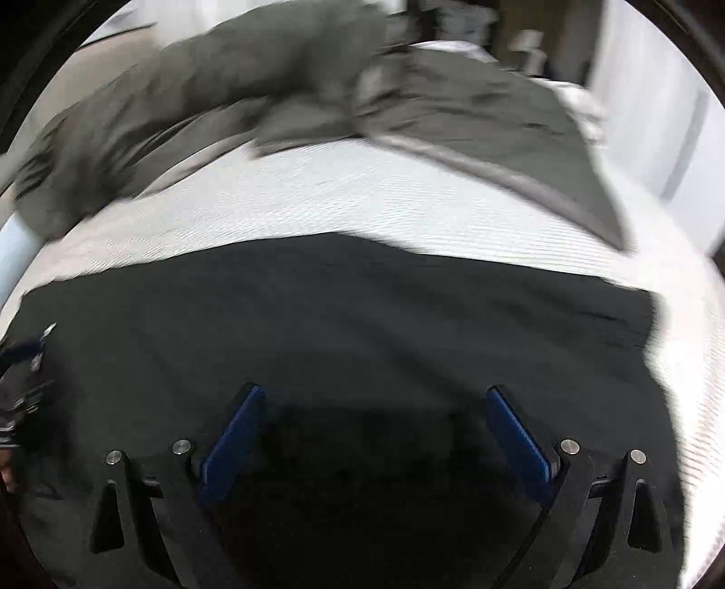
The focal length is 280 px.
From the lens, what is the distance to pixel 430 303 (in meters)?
0.15

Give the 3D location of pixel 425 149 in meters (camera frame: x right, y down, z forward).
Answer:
(0.072, -0.213, 0.318)

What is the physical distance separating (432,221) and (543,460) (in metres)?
0.21

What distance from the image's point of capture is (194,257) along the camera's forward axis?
0.18 meters

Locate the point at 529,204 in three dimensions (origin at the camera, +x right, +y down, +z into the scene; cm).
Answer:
(17.9, -12.1, 26.2)

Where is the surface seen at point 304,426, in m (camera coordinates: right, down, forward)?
(-0.030, 0.051, 0.113)

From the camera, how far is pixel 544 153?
0.28m

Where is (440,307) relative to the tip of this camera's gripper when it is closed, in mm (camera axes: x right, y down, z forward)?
(35, -38, 15)

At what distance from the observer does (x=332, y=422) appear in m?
0.11

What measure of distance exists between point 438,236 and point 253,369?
0.569ft

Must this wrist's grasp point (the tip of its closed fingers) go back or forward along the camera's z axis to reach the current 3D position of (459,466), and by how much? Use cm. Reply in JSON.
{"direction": "back", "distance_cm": 2.8}

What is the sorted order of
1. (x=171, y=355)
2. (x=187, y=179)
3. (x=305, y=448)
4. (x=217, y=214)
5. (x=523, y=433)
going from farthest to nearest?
(x=187, y=179)
(x=217, y=214)
(x=171, y=355)
(x=305, y=448)
(x=523, y=433)

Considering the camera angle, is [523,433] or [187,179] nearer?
[523,433]

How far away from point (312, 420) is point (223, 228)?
21.7cm

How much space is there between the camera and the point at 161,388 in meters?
0.12

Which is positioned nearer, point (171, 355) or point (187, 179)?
point (171, 355)

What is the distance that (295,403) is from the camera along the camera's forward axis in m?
0.12

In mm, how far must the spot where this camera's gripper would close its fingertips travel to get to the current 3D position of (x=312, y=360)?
32

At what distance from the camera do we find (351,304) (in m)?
0.15

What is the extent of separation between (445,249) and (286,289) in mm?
126

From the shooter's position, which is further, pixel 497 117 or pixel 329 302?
pixel 497 117

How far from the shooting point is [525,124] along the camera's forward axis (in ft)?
1.20

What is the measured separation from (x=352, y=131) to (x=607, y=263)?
38.6 cm

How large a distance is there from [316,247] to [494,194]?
217 millimetres

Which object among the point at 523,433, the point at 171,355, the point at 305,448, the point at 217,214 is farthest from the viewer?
the point at 217,214

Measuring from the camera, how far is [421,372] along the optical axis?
12.6 cm

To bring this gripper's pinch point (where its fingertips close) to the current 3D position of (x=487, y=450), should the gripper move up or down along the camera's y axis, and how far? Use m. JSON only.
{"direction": "down", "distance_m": 0.025}
